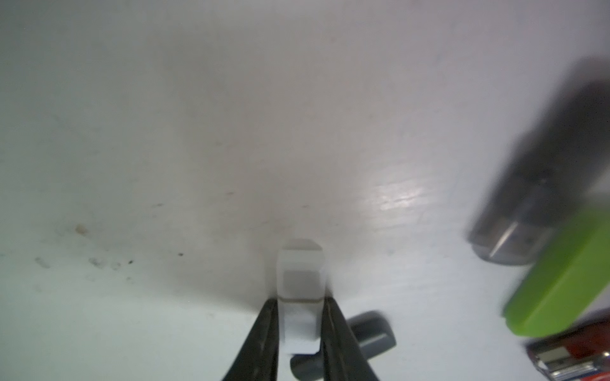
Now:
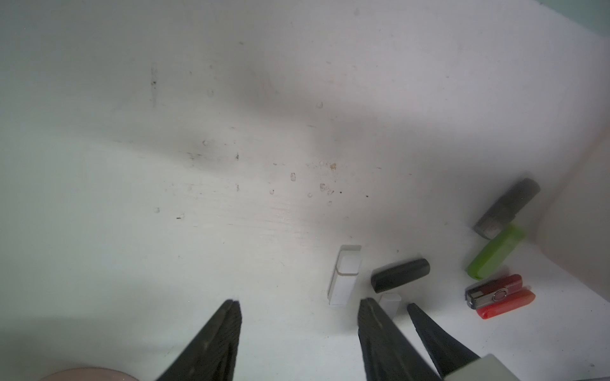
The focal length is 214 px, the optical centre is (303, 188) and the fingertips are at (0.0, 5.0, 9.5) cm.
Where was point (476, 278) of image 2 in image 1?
[522, 334]
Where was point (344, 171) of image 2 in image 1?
[106, 230]
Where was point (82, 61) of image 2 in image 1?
out of view
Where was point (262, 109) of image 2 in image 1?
out of view
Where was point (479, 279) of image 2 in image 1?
[535, 335]
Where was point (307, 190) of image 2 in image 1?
[78, 272]
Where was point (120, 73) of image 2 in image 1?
out of view
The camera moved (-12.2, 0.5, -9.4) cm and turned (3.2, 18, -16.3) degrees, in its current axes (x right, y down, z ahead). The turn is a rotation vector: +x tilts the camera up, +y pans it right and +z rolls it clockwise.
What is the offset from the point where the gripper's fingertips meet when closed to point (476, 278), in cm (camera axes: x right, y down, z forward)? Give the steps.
In image 1: (522, 334)
Lens distortion: small
Without the rotation = (522, 334) rotated by (-3.2, -18, 16.3) degrees = (382, 360)
Disparity in x = 382 - 476 = -94 px
Pixels from centre = 382 - 303 = 79 px
Depth = (focal length · move right - pixels from centre · move ahead) / disparity = (214 · (-12.2) - 79 · (-9.4)) / (-94) = (-2610.8 - (-742.6)) / (-94) = -1868.2 / (-94) = 19.9 cm
Right of the camera ≈ 16.2 cm
Down from the camera ≈ 7.9 cm
From the fingertips = (right, down, depth) - fingertips = (16.2, 7.9, 19.9) - (0.0, 5.0, 9.5) = (16.2, 2.9, 10.4) cm
Between the fingers? no
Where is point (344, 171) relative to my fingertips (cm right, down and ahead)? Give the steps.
In image 1: (106, 230)
Lens distortion: small
Without the rotation = (106, 230) rotated by (-3.2, -18, 16.3) degrees = (-89, 167)
Disparity in x = -89 - 344 = -433 px
Pixels from centre = -89 - 303 = -392 px
Depth = (focal length · move right - pixels from centre · move ahead) / disparity = (214 · (-12.2) - (-392) · (-9.4)) / (-433) = (-2610.8 - 3684.8) / (-433) = -6295.6 / (-433) = 14.5 cm
Right of the camera = (x - centre x) · depth / focal length = (344 - 303) · 14.5 / 214 = 2.8 cm
Down from the camera = (y - centre y) · depth / focal length = (171 - 188) · 14.5 / 214 = -1.2 cm
From the fingertips = (right, down, depth) - fingertips = (2.8, -1.2, 14.5) - (0.0, 5.0, 9.5) = (2.8, -6.2, 5.0) cm
Between the fingers? no
